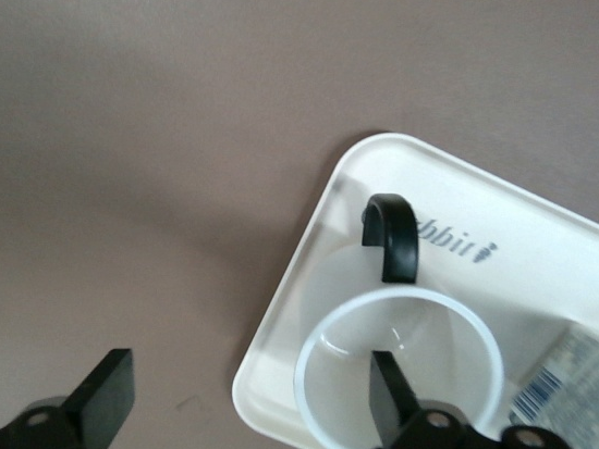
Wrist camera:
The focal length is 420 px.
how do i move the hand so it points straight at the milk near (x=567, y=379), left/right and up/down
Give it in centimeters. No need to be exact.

Right 19 centimetres / down 5 centimetres.

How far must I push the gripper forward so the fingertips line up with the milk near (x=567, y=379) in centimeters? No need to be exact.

9 centimetres.

